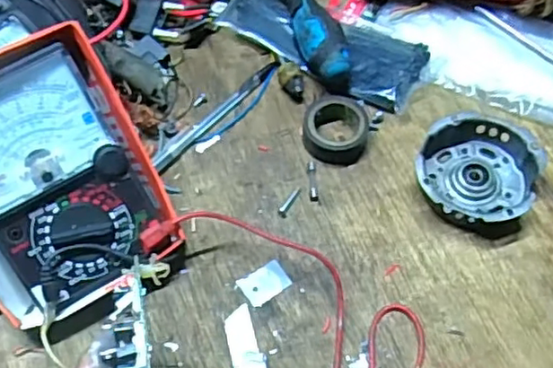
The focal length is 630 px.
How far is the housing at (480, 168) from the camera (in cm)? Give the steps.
Edge pixels: (420, 149), (536, 197)
Actual span ≈ 9.1 cm
Apparent span = sqrt((536 - 420)^2 + (197 - 149)^2) = 126 px
Depth = focal length * actual span / apparent span = 630 * 9.1 / 126 = 45.5 cm
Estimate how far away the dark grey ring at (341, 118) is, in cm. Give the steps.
Edge pixels: (335, 95), (335, 165)
Actual span ≈ 5.3 cm
Apparent span = 165 - 95 = 70 px
Depth = focal length * actual span / apparent span = 630 * 5.3 / 70 = 47.7 cm
